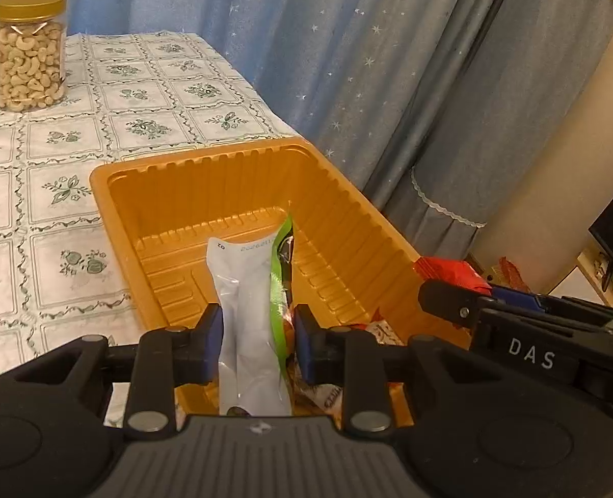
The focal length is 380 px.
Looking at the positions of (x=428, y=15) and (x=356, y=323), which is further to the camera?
(x=428, y=15)

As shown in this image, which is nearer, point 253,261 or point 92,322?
point 253,261

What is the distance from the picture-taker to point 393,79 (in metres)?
1.126

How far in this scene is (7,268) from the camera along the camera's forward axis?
0.225 m

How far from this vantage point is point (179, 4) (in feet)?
1.980

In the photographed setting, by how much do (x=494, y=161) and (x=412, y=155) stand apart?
316mm

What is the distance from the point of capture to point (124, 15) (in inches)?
22.94

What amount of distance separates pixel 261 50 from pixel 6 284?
842mm

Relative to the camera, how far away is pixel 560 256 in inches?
49.84

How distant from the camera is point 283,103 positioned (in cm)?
94.6

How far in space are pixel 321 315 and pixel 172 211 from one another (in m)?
0.150

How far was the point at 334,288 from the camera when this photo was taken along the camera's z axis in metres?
0.334

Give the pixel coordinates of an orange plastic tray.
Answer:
[229,183]

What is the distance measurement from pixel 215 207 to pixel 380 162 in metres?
1.197

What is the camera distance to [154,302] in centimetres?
19.7

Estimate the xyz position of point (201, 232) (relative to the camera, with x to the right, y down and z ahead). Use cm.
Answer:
(-9.1, -1.4, 32.2)

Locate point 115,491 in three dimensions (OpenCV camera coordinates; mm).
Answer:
(-26, 36, 42)

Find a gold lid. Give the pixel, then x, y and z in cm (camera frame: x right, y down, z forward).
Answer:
(30, 5), at (-28.9, -25.9, 26.2)

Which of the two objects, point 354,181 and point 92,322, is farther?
point 354,181
